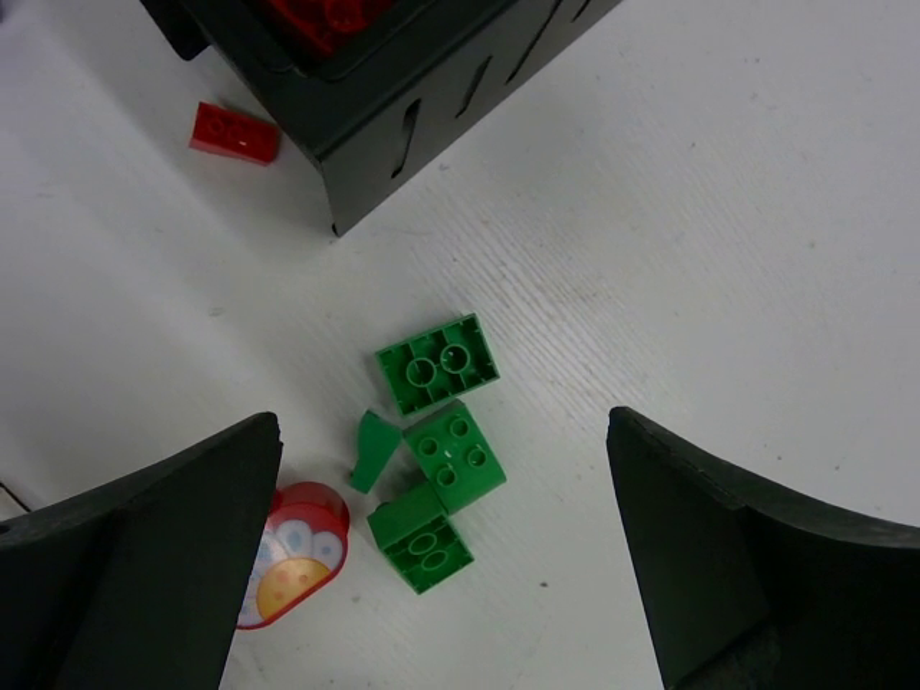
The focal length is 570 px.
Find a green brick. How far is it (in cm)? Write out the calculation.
Position in the image: (433, 367)
Opposite edges: (390, 384), (486, 345)
Apparent size = √((486 − 390)² + (384 − 345)²) = 104 px
Real size ≈ 4.6 cm
Distance = focal length × real size / apparent size = 570 × 4.6 / 104 = 25.2 cm
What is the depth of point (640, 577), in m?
0.124
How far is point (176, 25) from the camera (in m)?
0.227
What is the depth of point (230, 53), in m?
0.131
